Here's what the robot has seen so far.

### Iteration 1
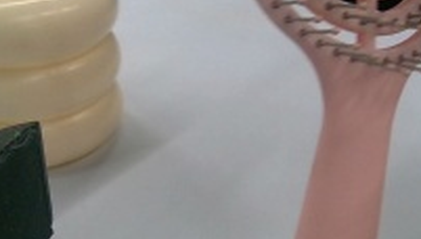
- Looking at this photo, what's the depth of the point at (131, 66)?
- Measured from the camera, the point at (131, 66) is 14.7 inches away.
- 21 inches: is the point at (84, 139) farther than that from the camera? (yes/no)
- No
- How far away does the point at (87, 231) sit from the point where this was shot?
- Looking through the camera, the point at (87, 231) is about 9.1 inches away.
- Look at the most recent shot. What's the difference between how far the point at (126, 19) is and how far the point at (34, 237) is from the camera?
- Relative to the camera, the point at (126, 19) is deeper than the point at (34, 237) by 14.1 inches.
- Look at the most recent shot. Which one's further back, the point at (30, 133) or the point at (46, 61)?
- For the point at (30, 133) versus the point at (46, 61), the deeper object is the point at (46, 61).

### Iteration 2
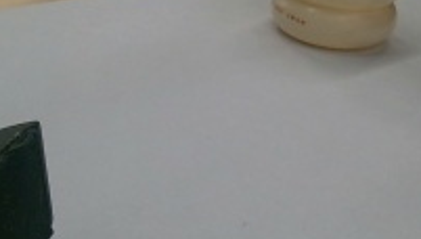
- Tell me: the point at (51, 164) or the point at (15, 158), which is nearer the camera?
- Between the point at (51, 164) and the point at (15, 158), the one more in the foreground is the point at (15, 158).
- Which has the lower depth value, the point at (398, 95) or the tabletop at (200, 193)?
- The point at (398, 95) and the tabletop at (200, 193) differ in depth, and the closer of them is the tabletop at (200, 193).

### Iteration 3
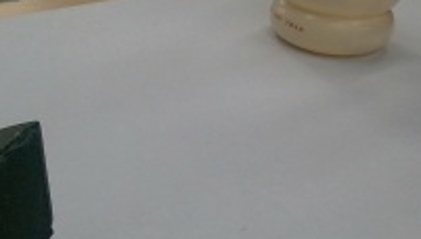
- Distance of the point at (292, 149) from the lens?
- From where the picture was taken, the point at (292, 149) is about 10.0 inches away.
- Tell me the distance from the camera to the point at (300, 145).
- Looking through the camera, the point at (300, 145) is about 10.1 inches away.

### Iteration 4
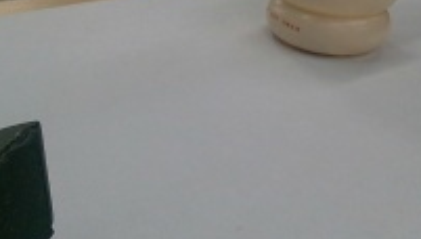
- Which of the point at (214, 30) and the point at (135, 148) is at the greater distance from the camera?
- As for the point at (214, 30) and the point at (135, 148), the farther away is the point at (214, 30).
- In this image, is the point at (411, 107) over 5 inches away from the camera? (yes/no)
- Yes
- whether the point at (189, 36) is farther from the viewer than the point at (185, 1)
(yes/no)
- No
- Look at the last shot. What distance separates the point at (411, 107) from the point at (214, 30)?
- The Euclidean distance from the point at (411, 107) to the point at (214, 30) measures 7.0 inches.
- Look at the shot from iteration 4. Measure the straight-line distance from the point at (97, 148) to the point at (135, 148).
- As the crow flies, the point at (97, 148) to the point at (135, 148) is 0.8 inches.
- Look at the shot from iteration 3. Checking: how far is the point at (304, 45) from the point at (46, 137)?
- Taking depth into account, the point at (304, 45) and the point at (46, 137) are 8.2 inches apart.
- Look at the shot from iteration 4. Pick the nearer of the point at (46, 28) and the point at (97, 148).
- Comparing the point at (46, 28) and the point at (97, 148), the smaller distance from the camera belongs to the point at (97, 148).
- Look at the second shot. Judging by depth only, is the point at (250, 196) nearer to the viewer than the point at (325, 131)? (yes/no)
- Yes
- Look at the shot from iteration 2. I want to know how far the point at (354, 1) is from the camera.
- The distance between the lens and the point at (354, 1) is 13.1 inches.
